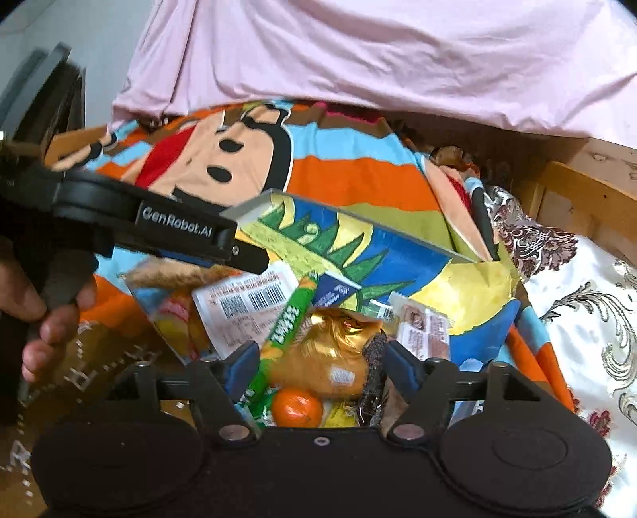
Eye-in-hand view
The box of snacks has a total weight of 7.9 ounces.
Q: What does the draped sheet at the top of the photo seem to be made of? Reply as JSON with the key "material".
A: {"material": "fabric"}
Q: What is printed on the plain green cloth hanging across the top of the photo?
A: The cloth hanging across the top is pink rather than green, and no print is visible on it.
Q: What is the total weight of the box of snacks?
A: 7.9 ounces
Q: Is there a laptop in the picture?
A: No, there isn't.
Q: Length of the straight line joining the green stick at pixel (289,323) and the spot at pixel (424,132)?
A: about 48.4 cm
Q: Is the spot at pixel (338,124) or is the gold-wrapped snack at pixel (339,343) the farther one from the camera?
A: the spot at pixel (338,124)
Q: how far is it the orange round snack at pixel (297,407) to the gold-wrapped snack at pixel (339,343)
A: about 5.6 cm
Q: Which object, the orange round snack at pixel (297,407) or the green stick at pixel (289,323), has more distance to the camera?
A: the green stick
